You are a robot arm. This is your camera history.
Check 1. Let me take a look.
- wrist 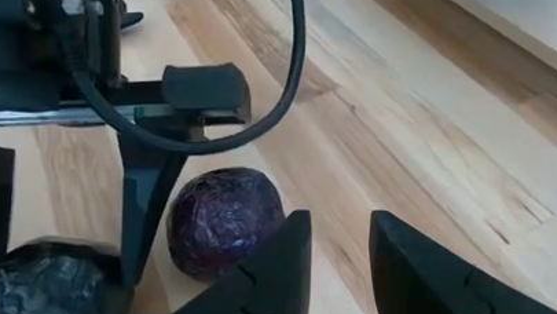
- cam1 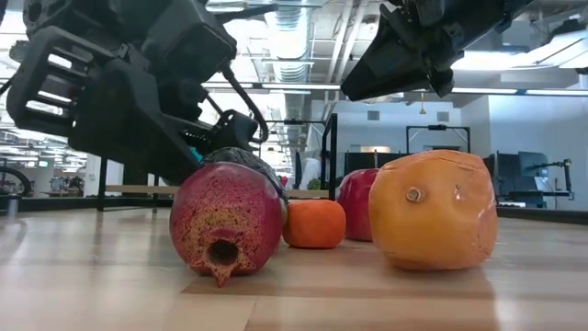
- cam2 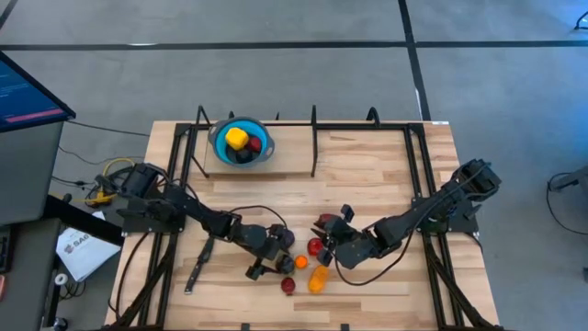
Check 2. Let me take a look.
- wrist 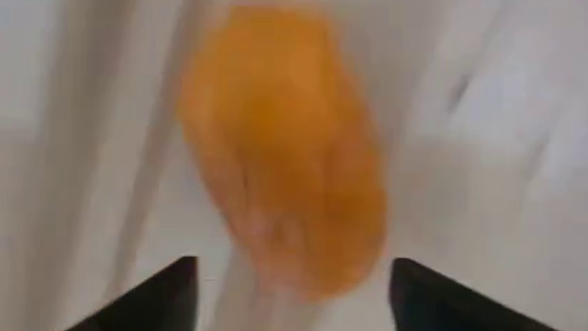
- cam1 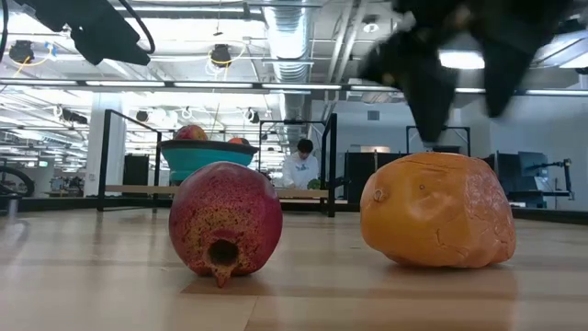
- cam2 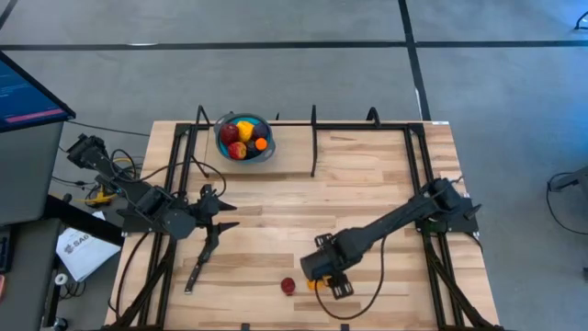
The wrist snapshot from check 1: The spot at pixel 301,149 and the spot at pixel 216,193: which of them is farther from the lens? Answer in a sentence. Seen from the camera, of the spot at pixel 301,149 and the spot at pixel 216,193 the further one is the spot at pixel 301,149.
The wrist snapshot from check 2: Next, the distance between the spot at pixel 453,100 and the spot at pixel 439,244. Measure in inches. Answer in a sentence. The actual distance between the spot at pixel 453,100 and the spot at pixel 439,244 is close to 1.9 in.
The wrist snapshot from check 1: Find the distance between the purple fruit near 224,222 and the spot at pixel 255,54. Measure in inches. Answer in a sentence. distance from the purple fruit near 224,222 to the spot at pixel 255,54 is roughly 7.9 in
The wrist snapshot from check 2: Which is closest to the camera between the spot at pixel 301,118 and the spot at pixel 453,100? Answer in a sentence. Of the spot at pixel 301,118 and the spot at pixel 453,100, the camera is closer to the spot at pixel 301,118.
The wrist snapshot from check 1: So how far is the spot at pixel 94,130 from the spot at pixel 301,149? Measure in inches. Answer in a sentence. Going straight from the spot at pixel 94,130 to the spot at pixel 301,149 covers 6.0 in.
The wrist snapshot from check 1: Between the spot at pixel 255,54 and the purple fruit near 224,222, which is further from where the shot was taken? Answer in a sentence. Between the purple fruit near 224,222 and the spot at pixel 255,54, the one lying at greater depth is the spot at pixel 255,54.
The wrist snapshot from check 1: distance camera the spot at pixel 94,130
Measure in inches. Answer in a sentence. From the lens, the spot at pixel 94,130 is about 13.0 in away.
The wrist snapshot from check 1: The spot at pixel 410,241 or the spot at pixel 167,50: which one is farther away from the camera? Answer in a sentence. Between the spot at pixel 410,241 and the spot at pixel 167,50, the one lying at greater depth is the spot at pixel 167,50.
